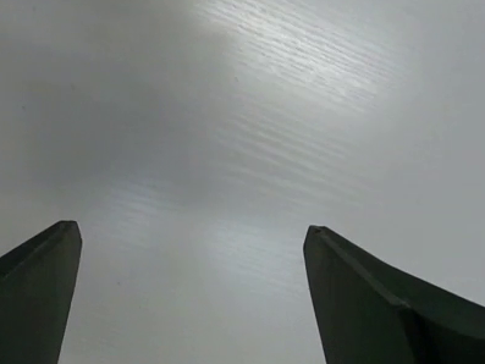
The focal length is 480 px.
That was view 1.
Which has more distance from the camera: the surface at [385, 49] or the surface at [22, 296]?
The surface at [385, 49].

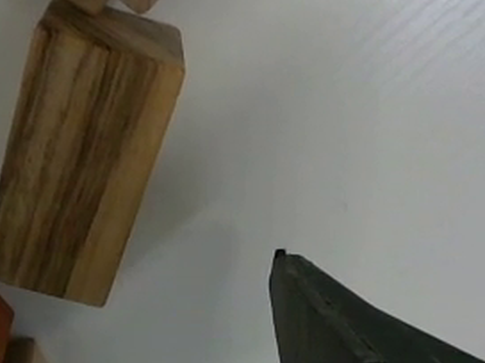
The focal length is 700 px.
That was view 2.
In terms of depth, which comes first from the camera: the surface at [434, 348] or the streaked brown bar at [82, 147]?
The surface at [434, 348].

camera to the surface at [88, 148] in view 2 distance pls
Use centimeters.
~13.6cm.

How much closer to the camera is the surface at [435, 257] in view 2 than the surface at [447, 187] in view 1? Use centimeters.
9.3cm.

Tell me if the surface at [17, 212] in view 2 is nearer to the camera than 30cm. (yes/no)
Yes.

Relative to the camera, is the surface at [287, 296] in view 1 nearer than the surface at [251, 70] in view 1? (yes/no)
No.

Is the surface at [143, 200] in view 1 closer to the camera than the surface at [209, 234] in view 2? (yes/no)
No.

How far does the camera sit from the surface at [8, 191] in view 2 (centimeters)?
~14.0cm.

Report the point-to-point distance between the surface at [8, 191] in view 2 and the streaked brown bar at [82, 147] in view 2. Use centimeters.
~1.9cm.

